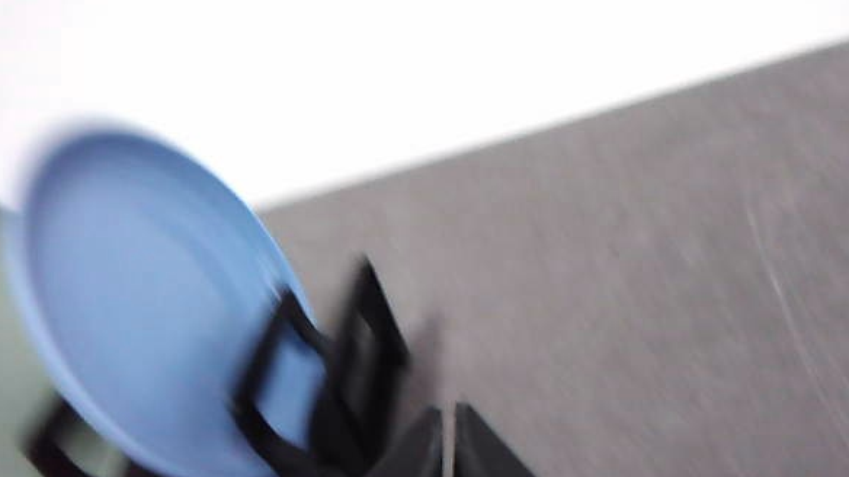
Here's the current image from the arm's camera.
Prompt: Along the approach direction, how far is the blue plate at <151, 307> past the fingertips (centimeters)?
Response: ~21.3 centimetres

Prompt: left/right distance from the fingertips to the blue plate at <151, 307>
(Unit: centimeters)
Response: left by 15.5 centimetres

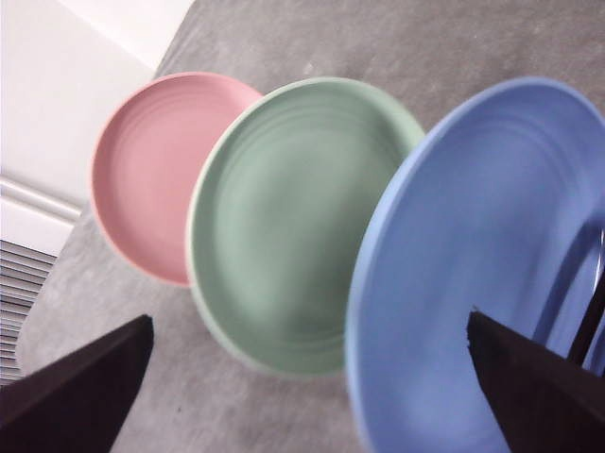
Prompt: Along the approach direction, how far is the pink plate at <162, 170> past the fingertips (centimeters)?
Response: ~29.4 centimetres

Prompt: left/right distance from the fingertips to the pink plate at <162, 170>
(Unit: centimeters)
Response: left by 14.1 centimetres

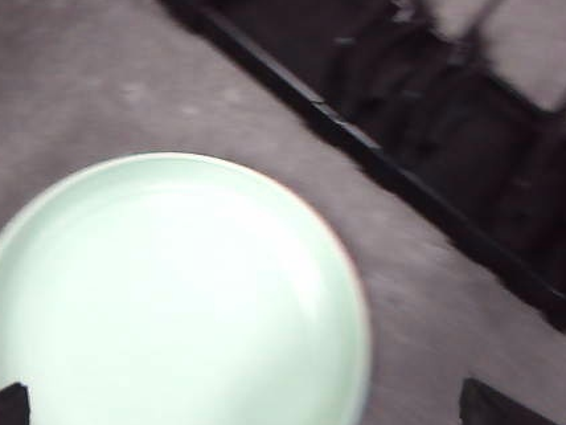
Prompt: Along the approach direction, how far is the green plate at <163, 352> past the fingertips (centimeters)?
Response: ~18.2 centimetres

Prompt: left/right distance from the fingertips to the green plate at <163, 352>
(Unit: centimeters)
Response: left by 4.6 centimetres

